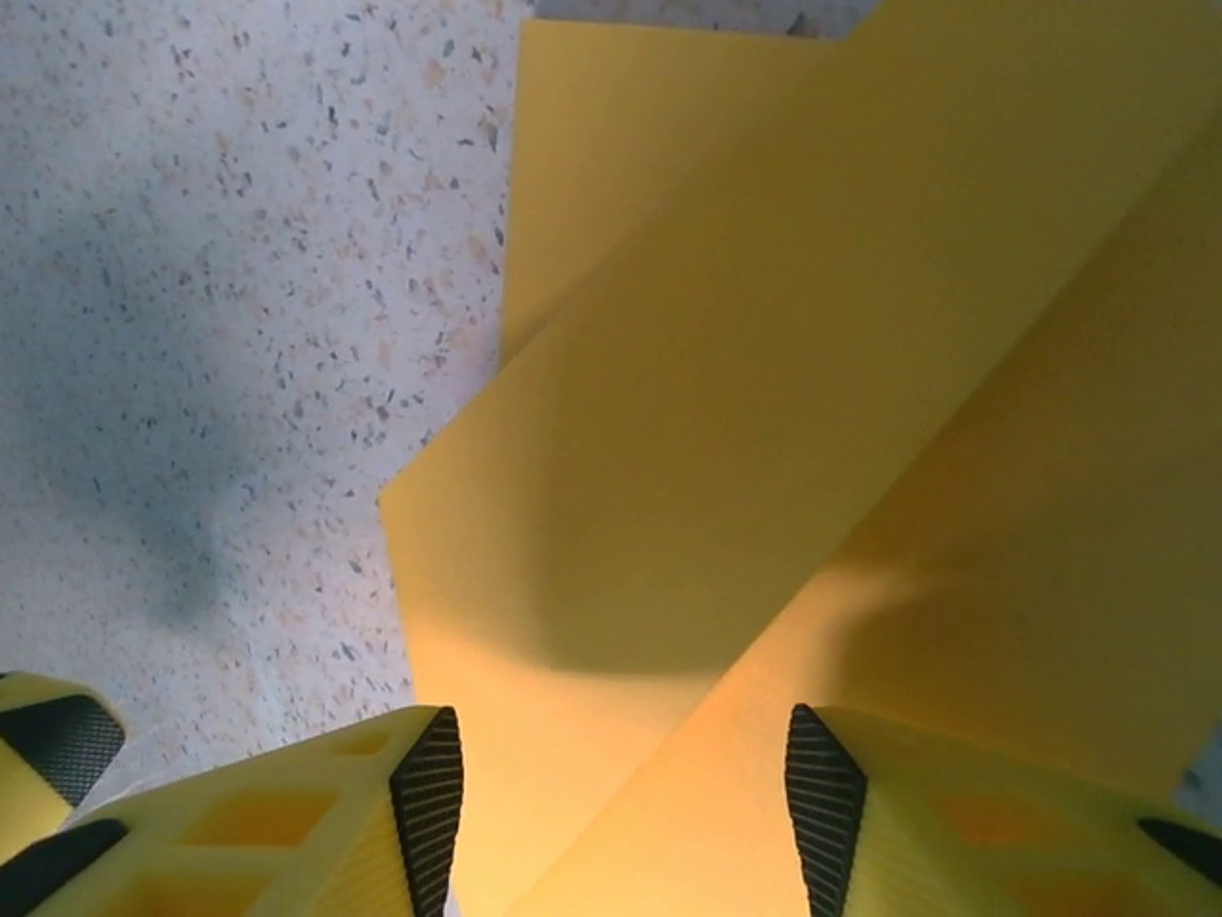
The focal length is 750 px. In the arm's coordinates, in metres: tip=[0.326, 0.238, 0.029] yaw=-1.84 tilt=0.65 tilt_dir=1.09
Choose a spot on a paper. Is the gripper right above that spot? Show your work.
Paper: at (621, 511)
Spot straight below the gripper: (670, 702)
Error right in the picture ≈ -0.008 m
Error up in the picture ≈ 0.026 m
Picture right, in the arm's axes = (cos(yaw), sin(yaw)) = (cos(-1.84), sin(-1.84)) = (-0.266, -0.964)
Picture up, in the arm's axes = (-sin(yaw), cos(yaw)) = (0.964, -0.266)
Move = error right × picture right + error up × picture up = -0.008 × (-0.266, -0.964) + 0.026 × (0.964, -0.266) = (0.027, 0.001) m
New position = tip + move = (0.326, 0.238) + (0.027, 0.001) = (0.353, 0.239) m
Length of the move = √(0.027² + 0.001²) = 0.027 m
Lined up (within 0.02 m)? 0.027 ≥ 0.02, so no
